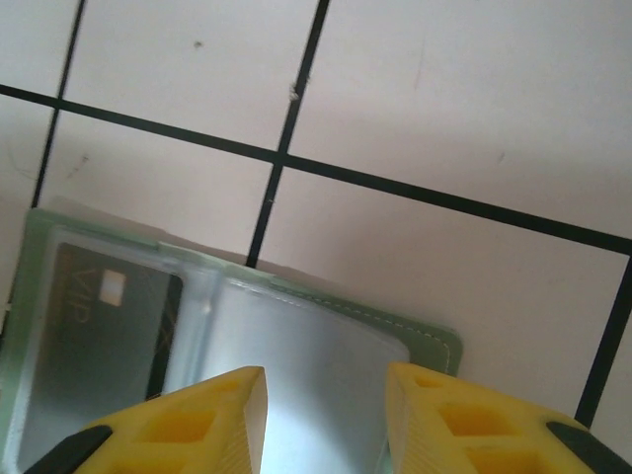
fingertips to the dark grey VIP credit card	8.9 cm
